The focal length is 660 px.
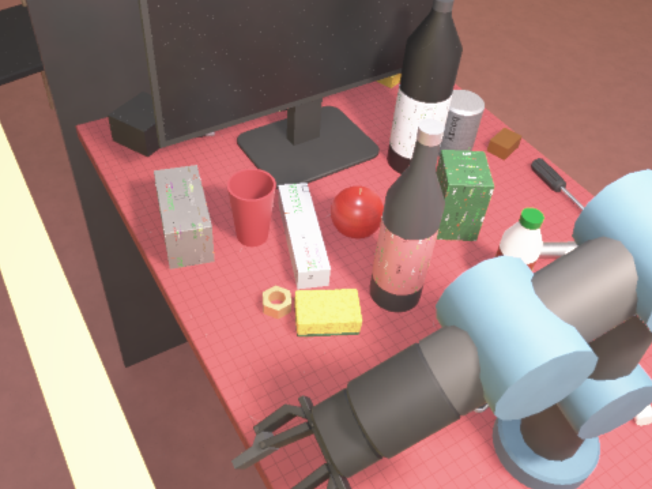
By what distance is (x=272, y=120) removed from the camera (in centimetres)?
123.8

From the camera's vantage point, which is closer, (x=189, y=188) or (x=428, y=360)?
(x=428, y=360)

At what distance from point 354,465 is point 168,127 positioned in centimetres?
61.4

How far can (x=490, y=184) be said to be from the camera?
0.97 metres

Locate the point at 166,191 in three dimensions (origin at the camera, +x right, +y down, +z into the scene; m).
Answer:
(-0.236, -0.079, 0.977)

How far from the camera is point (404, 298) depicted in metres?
0.93

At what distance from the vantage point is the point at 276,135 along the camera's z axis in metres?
1.19

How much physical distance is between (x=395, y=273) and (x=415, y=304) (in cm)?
8.9

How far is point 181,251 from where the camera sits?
95.3 cm

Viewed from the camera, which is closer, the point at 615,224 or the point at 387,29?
the point at 615,224

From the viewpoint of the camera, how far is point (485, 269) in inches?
21.62

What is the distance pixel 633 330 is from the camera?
581mm

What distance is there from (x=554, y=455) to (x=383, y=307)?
300mm

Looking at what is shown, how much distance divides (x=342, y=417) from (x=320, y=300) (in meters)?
0.36

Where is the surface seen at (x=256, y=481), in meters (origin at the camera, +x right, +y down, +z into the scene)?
(-0.180, 0.614, 1.739)

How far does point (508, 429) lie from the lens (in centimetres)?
79.5
